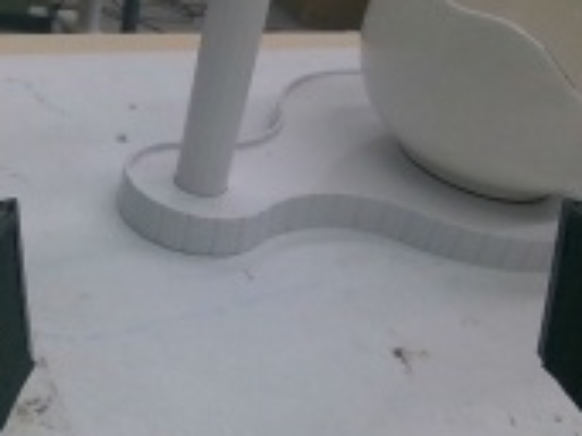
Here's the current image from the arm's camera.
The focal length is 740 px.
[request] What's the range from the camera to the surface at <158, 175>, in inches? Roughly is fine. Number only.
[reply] 11
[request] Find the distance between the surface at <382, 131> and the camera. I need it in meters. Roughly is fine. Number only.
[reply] 0.36
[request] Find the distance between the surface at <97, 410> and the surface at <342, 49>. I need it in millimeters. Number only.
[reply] 365
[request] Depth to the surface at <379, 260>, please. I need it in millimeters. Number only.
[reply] 291
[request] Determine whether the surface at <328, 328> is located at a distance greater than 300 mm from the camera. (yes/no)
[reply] No.
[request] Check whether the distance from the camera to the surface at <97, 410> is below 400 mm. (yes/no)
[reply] Yes.
